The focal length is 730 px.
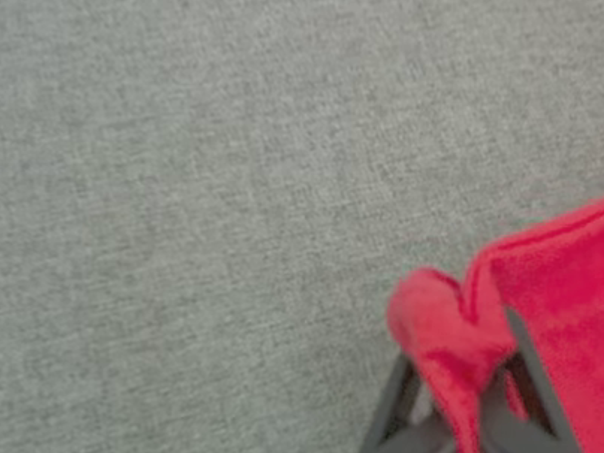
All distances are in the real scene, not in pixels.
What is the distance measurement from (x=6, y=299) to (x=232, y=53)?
3.00 inches

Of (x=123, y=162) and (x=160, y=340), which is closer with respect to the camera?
(x=160, y=340)

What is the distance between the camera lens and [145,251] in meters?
0.16

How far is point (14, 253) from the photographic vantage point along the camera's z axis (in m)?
0.16

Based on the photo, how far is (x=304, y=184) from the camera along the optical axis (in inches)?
6.58

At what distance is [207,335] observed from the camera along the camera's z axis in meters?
0.15

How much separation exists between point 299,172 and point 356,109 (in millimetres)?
22

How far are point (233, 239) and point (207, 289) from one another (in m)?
0.01

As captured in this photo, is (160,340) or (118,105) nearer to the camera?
(160,340)

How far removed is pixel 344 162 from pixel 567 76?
0.204ft

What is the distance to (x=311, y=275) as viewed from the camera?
0.513ft

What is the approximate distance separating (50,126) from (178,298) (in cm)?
5.3

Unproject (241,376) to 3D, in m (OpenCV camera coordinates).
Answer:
(-0.011, 0.030, 0.147)

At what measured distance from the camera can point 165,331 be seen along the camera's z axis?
153mm

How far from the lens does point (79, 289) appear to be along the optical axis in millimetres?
158

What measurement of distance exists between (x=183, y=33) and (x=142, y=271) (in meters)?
0.07

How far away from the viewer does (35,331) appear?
15.5 centimetres

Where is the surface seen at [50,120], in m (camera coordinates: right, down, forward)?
(-0.055, -0.024, 0.179)

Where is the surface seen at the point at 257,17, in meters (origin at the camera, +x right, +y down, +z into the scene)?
(-0.010, -0.053, 0.193)

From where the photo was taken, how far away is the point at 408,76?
18.1cm
